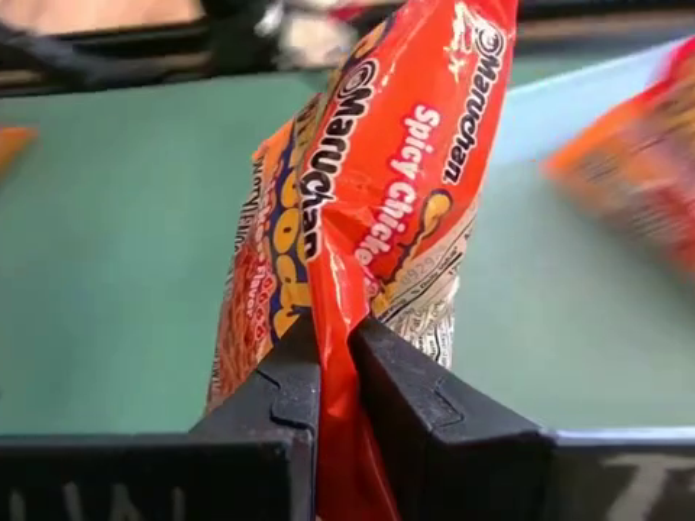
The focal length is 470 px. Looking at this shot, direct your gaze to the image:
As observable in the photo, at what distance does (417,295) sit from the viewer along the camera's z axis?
0.368ft

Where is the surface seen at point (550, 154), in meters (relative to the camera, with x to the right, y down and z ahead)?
(0.130, -0.069, 0.316)

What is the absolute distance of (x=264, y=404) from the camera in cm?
6.4

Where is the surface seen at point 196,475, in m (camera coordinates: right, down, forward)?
(-0.011, 0.016, 0.034)

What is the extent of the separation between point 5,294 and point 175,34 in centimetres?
25.6

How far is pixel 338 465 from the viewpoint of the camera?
80mm

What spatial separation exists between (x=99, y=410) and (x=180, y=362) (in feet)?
0.184

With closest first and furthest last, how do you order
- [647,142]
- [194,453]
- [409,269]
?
[194,453] < [409,269] < [647,142]

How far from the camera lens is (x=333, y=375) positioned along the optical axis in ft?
0.271

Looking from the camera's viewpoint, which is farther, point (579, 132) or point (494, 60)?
point (579, 132)

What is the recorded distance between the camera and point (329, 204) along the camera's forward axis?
98 millimetres

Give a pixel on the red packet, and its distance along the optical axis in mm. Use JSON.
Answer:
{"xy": [338, 313], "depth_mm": 88}

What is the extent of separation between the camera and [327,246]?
9.4 cm

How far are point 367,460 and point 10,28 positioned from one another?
42.9cm

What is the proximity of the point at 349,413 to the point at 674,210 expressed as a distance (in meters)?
0.250

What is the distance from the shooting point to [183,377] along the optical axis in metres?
0.277

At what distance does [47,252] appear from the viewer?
0.323 meters

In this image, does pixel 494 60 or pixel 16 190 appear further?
pixel 16 190
